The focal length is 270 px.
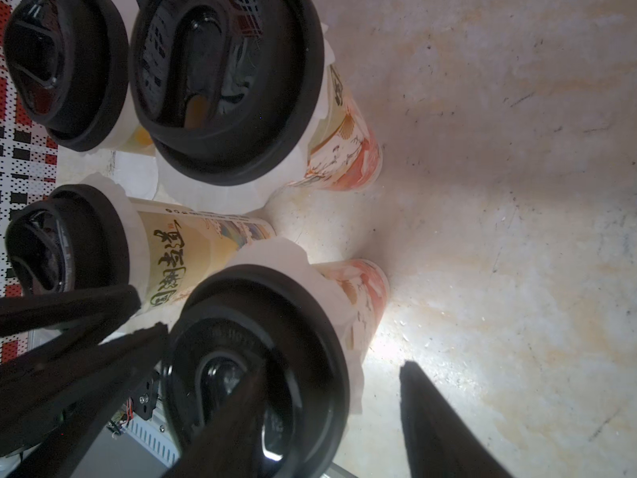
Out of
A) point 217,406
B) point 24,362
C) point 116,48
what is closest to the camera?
point 24,362

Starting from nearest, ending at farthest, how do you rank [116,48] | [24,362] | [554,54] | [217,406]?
[24,362]
[217,406]
[116,48]
[554,54]

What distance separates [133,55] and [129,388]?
129 mm

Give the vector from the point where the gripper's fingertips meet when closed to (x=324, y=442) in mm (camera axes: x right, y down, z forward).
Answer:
(-3, 21, 4)

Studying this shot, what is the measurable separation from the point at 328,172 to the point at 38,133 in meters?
0.685

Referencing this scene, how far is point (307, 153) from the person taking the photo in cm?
11.9

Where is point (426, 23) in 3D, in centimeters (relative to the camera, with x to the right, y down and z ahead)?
(10.0, -18.6, 24.0)

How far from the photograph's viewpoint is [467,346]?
0.766 feet

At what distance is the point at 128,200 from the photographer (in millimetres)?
168

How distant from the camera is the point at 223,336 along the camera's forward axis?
0.355 ft

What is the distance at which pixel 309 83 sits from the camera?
100 mm

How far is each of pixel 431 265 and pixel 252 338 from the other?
7.65 inches

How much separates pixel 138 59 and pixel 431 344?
27.7 cm

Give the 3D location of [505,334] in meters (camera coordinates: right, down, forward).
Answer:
(0.159, 0.076, 0.220)

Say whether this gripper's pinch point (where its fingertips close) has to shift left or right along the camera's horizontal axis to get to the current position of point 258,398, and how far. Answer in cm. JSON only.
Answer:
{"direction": "left", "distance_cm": 2.5}

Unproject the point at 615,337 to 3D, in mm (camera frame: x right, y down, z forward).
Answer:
(222, 68, 189)

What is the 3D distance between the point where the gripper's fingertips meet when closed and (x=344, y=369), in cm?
0.8

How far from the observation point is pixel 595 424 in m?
0.196

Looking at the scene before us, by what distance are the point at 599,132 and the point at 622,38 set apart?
6.3cm

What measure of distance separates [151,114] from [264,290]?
0.079 metres

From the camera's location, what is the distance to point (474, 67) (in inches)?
8.81

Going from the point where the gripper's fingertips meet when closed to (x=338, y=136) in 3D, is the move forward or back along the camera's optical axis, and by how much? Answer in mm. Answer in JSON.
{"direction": "forward", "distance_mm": 48}

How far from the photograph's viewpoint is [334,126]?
13.3cm

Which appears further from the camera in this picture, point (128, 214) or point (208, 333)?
point (128, 214)

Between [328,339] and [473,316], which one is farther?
[473,316]

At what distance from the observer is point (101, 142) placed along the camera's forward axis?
0.586ft

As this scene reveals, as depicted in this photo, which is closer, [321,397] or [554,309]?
[321,397]
